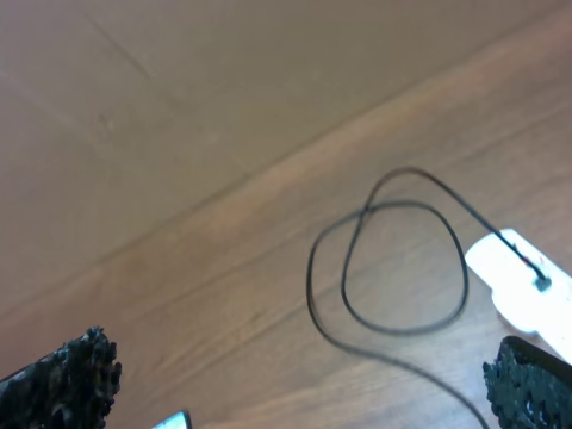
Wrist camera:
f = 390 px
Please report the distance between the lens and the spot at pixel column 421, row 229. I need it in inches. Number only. 20.0
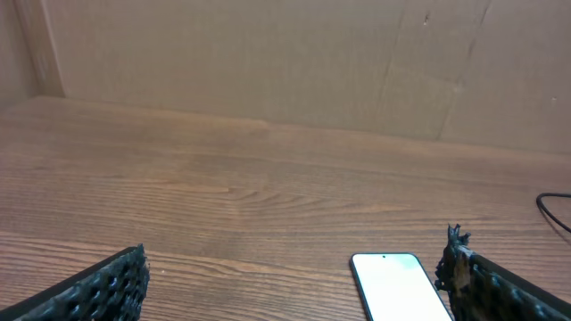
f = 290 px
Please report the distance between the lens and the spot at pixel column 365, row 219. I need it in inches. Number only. 14.8
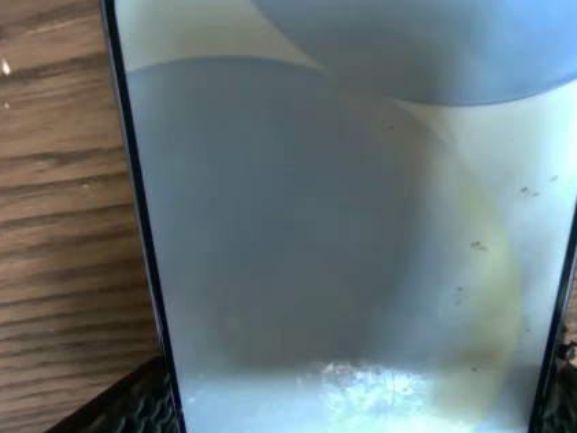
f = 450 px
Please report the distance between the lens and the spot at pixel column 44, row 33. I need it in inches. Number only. 3.1
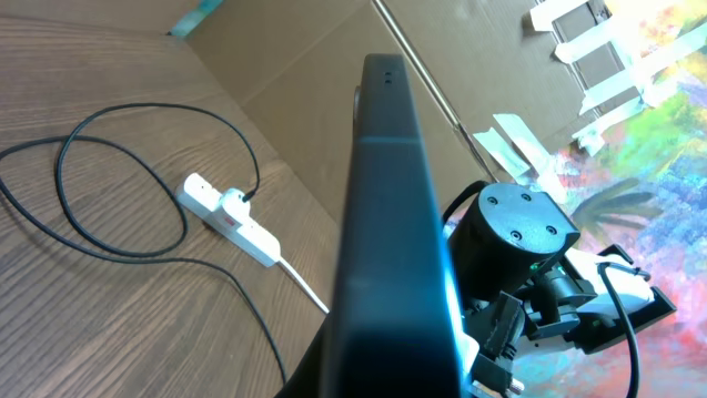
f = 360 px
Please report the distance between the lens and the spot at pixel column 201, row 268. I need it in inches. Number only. 20.0
